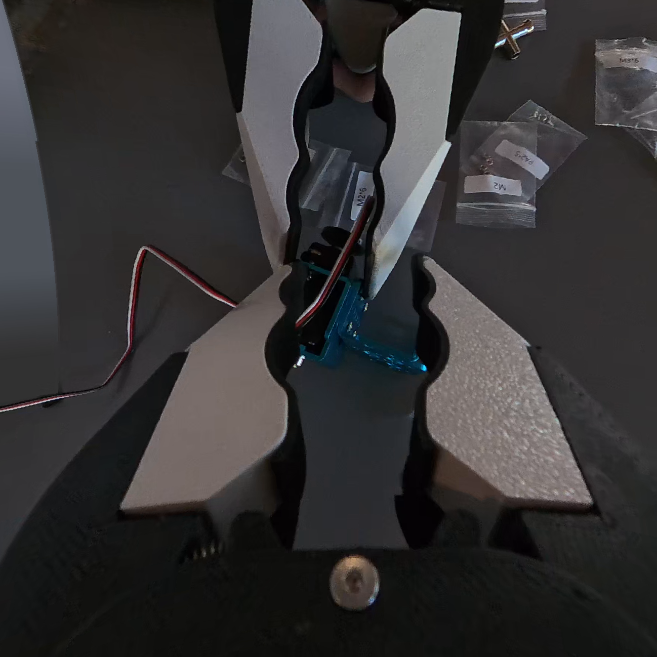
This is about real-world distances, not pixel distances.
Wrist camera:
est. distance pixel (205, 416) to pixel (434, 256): 15.9 cm
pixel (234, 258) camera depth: 22.3 cm
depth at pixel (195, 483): 7.0 cm
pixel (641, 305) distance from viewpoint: 18.8 cm
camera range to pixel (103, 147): 24.7 cm
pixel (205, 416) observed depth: 8.1 cm
